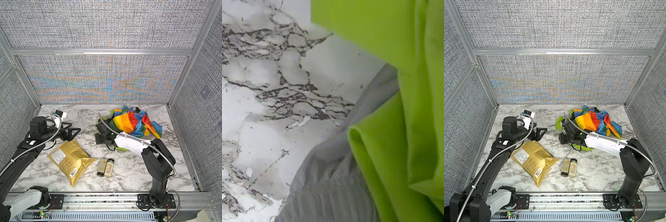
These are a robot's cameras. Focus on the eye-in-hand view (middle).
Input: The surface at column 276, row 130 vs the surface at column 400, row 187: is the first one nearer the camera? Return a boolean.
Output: false
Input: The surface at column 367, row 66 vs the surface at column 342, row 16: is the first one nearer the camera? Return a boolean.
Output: false
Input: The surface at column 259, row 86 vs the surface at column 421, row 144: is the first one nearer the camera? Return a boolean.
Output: false
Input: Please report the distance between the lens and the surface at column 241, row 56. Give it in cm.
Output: roughly 20.0 cm
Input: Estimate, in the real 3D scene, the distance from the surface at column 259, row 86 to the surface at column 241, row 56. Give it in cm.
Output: roughly 2.5 cm
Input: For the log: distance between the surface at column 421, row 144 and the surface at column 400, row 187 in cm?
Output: roughly 1.7 cm
